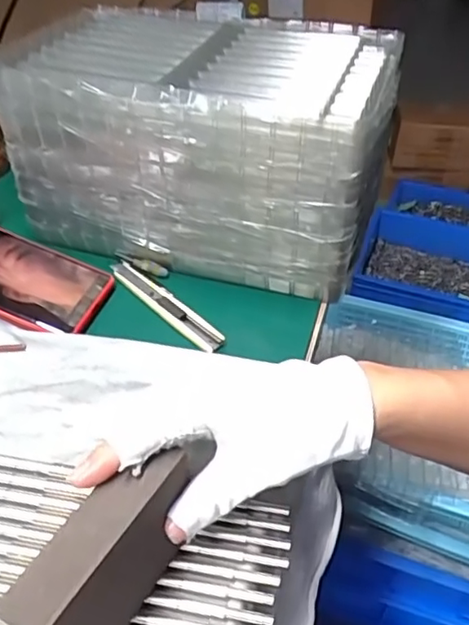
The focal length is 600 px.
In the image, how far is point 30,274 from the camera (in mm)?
458

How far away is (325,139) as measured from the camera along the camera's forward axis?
0.382m

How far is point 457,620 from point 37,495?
0.673 m

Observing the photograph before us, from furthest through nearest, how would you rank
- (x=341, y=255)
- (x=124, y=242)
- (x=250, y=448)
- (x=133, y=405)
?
(x=124, y=242) > (x=341, y=255) > (x=133, y=405) > (x=250, y=448)

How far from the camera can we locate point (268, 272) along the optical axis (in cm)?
46.2

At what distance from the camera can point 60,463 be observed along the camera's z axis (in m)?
0.360

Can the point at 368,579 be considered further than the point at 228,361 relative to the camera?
Yes

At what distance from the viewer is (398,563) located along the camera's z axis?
74.7 centimetres

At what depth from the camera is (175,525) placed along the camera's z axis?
0.281 meters

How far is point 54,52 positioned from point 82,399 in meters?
0.257

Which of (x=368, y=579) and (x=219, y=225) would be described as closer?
(x=219, y=225)

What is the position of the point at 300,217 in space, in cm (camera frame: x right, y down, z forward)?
(4.7, -6.7, 42.0)

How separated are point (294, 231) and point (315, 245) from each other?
1.8 cm

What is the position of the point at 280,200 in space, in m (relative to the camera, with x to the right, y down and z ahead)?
(0.032, -0.077, 0.414)

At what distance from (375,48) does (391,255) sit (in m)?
1.030

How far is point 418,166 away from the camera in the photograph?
5.834 ft

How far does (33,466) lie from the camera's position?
0.358 meters

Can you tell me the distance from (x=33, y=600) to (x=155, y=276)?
29.9cm

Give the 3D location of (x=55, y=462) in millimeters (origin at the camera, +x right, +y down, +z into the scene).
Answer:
(-107, 90, 361)

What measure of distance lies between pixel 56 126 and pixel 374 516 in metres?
0.572

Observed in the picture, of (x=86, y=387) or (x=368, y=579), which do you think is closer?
(x=86, y=387)

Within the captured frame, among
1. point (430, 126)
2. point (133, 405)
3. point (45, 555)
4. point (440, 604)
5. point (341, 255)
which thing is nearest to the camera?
point (45, 555)

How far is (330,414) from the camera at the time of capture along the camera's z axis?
0.307 meters
